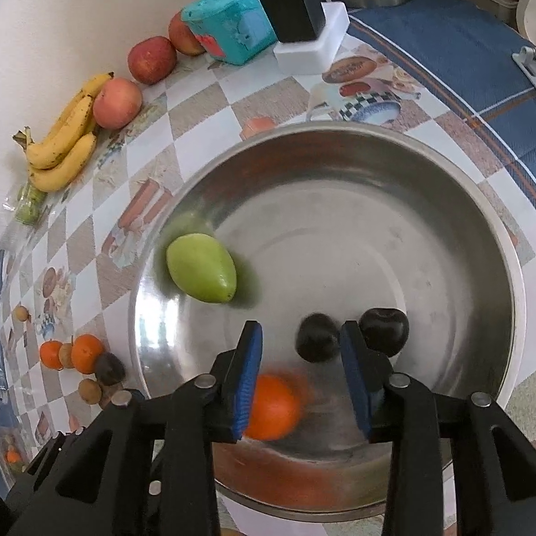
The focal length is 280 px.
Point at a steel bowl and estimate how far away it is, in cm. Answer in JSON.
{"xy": [339, 221], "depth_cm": 17.0}
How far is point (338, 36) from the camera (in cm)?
21.2
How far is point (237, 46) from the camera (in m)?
0.22
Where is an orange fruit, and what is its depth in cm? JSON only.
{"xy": [276, 413], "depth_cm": 11.6}
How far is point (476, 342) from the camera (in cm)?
12.1
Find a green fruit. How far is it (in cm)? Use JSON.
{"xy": [200, 266], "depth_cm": 15.2}
